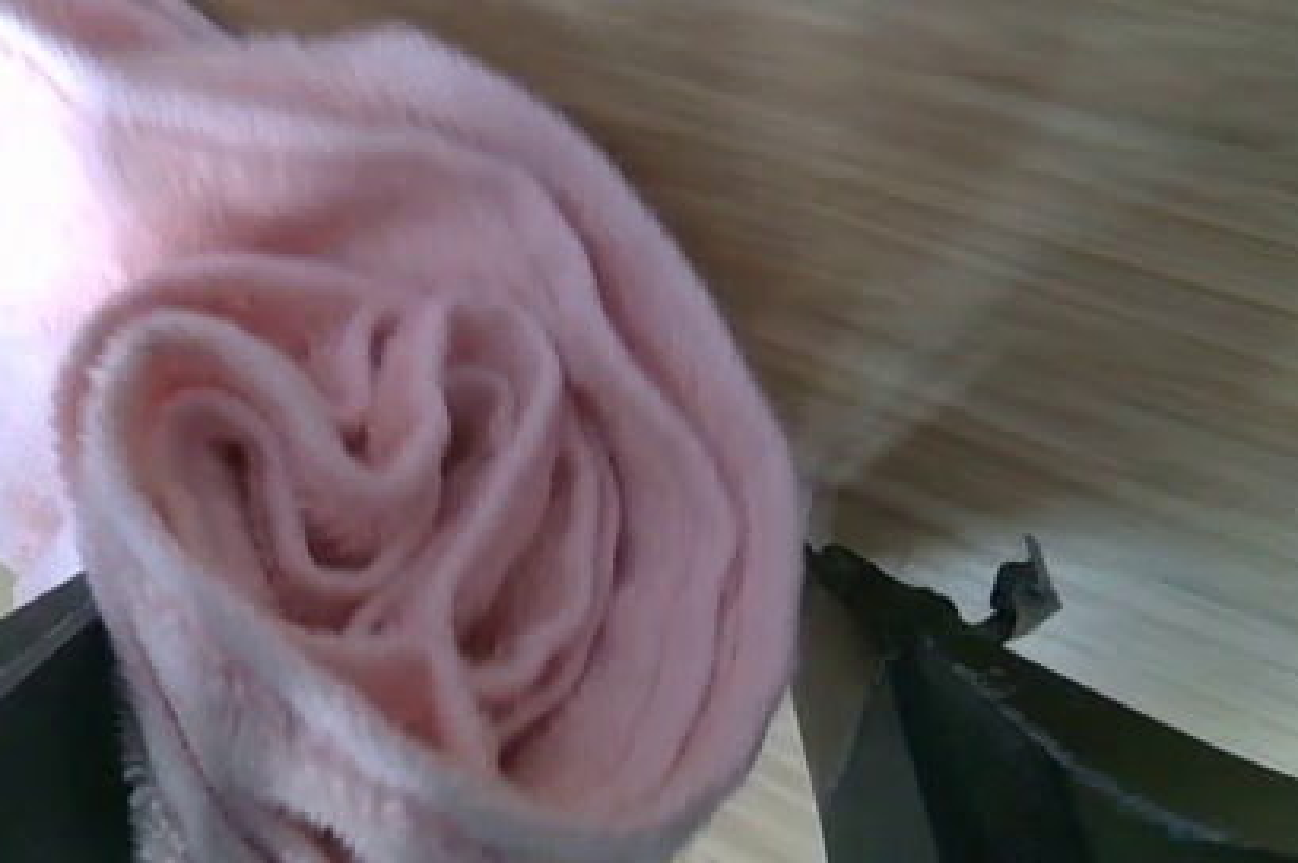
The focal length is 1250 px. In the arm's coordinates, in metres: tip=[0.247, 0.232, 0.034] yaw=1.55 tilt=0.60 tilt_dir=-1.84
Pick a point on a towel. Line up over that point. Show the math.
Towel: pixel (293, 341)
Spot straight below the gripper: (592, 441)
Error right in the picture ≈ -0.019 m
Error up in the picture ≈ 0.032 m
Picture right, in the arm's axes = (cos(yaw), sin(yaw)) = (cos(1.55), sin(1.55)) = (0.021, 1.000)
Picture up, in the arm's axes = (-sin(yaw), cos(yaw)) = (-1.000, 0.021)
Move = error right · picture right + error up · picture up = -0.019 · (0.021, 1.000) + 0.032 · (-1.000, 0.021) = (-0.032, -0.018) m
Target = tip + move = (0.247, 0.232) + (-0.032, -0.018) = (0.215, 0.214) m
Distance to move = √((-0.032)² + (-0.018)²) = 0.037 m
Lined up to begin with (within 0.02 m)? 0.037 ≥ 0.02, so no
